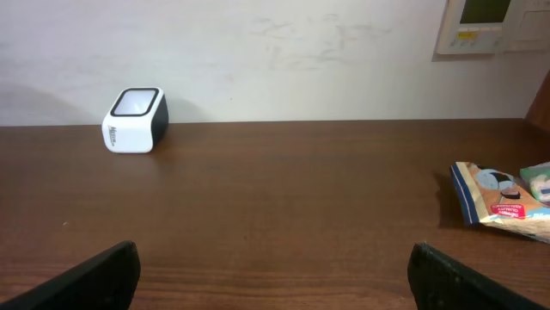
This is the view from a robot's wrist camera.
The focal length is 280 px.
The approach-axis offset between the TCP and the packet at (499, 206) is 18 cm.
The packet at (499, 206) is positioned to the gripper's right.
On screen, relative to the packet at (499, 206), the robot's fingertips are lower.
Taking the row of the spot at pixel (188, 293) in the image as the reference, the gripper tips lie above it.
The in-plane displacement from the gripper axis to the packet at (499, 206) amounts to 24 cm right and 10 cm down.
